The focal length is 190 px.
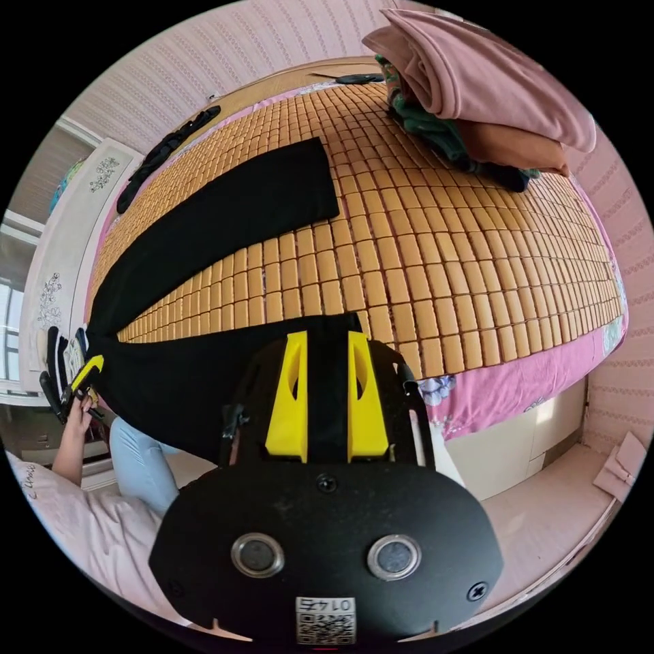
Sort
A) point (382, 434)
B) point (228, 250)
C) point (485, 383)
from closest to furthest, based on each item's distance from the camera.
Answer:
point (382, 434)
point (485, 383)
point (228, 250)

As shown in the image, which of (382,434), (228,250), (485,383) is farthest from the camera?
(228,250)

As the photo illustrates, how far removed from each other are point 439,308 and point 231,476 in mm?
197

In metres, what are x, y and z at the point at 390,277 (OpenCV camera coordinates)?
(0.065, -0.056, 0.181)

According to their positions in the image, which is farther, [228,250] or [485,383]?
[228,250]

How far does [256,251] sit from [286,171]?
0.146 meters

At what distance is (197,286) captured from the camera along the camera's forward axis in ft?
0.801

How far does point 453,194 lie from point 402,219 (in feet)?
0.296

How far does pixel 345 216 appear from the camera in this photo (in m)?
0.199

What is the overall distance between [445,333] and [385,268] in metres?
0.088

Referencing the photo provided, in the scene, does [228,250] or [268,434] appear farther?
[228,250]

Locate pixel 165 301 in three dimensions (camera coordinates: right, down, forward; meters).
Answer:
(-0.282, -0.056, 0.265)

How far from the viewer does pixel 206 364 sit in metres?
0.232

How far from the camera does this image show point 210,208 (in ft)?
0.835

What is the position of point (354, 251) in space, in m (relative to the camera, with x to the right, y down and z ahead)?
(0.031, -0.088, 0.193)

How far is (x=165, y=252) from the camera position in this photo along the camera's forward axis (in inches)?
10.67

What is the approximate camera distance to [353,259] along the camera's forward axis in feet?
0.627

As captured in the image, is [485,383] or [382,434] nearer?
[382,434]

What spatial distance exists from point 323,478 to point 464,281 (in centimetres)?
20.9

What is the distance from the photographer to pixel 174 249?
26.5 centimetres

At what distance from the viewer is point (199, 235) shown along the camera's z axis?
9.85 inches

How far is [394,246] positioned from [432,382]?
0.472 feet

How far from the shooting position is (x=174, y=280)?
253 millimetres
